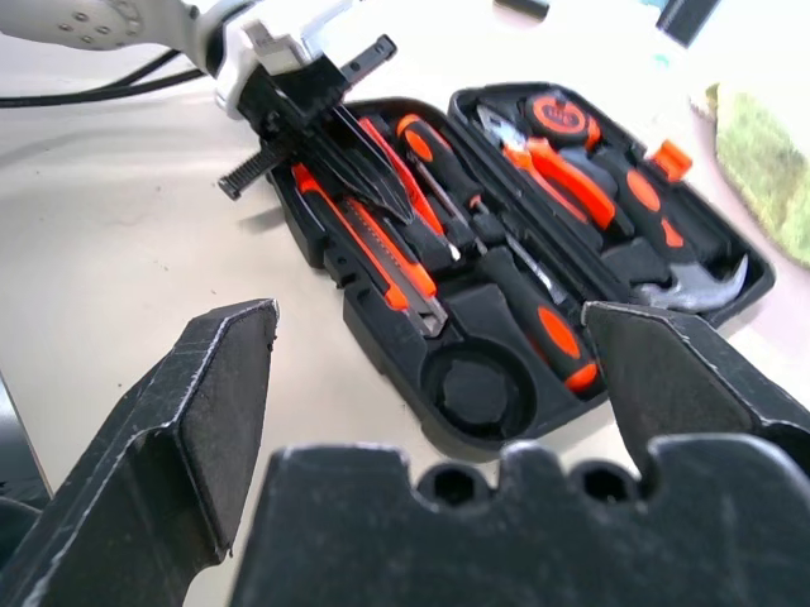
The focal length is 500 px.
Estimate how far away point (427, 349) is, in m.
0.244
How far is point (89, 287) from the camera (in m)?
0.246
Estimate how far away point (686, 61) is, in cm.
51.6
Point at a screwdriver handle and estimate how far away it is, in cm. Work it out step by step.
Location: (561, 347)
Edges: (490, 249), (589, 386)
Apparent size = √((589 - 490)² + (386 - 249)²) = 169 px
Real size ≈ 9.3 cm
Depth = focal length · real size / apparent size = 500 · 9.3 / 169 = 27.5 cm
